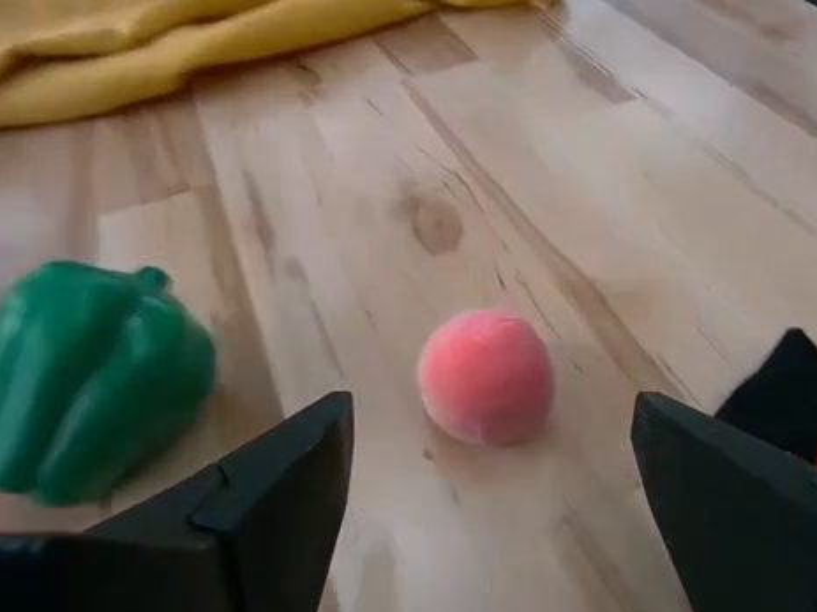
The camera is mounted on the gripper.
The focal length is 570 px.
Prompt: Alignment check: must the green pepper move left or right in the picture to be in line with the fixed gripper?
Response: Right

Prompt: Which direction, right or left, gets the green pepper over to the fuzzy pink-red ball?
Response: Right

